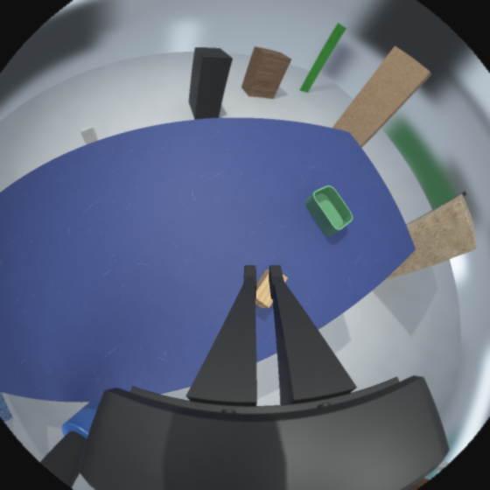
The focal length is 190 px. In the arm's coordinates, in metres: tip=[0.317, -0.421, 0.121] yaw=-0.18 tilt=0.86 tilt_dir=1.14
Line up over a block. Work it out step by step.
Block: at (264, 290)
Spot straight below the gripper: (232, 288)
Gap right in the picture ≈ 0.041 m
Gap up in the picture ≈ -0.006 m
Picture right, in the arm's axes = (cos(yaw), sin(yaw)) = (cos(-0.18), sin(-0.18)) = (0.984, -0.179)
Picture up, in the arm's axes = (-sin(yaw), cos(yaw)) = (0.179, 0.984)
Move = gap right × picture right + gap up × picture up = 0.041 × (0.984, -0.179) + (-0.006) × (0.179, 0.984) = (0.039, -0.013) m
Goal = tip + move = (0.317, -0.421) + (0.039, -0.013) = (0.356, -0.434) m
Distance to move = √(0.039² + (-0.013)²) = 0.041 m
Lined up before the move (within 0.02 m)? 0.041 ≥ 0.02, so no
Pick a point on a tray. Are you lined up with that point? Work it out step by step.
Tray: at (331, 208)
Spot straight below the gripper: (232, 288)
Gap right in the picture ≈ 0.222 m
Gap up in the picture ≈ 0.181 m
Picture right, in the arm's axes = (cos(yaw), sin(yaw)) = (cos(-0.18), sin(-0.18)) = (0.984, -0.179)
Picture up, in the arm's axes = (-sin(yaw), cos(yaw)) = (0.179, 0.984)
Move = gap right × picture right + gap up × picture up = 0.222 × (0.984, -0.179) + 0.181 × (0.179, 0.984) = (0.251, 0.138) m
Goal = tip + move = (0.317, -0.421) + (0.251, 0.138) = (0.568, -0.283) m
Distance to move = √(0.251² + 0.138²) = 0.286 m
Lined up (within 0.02 m)? 0.286 ≥ 0.02, so no
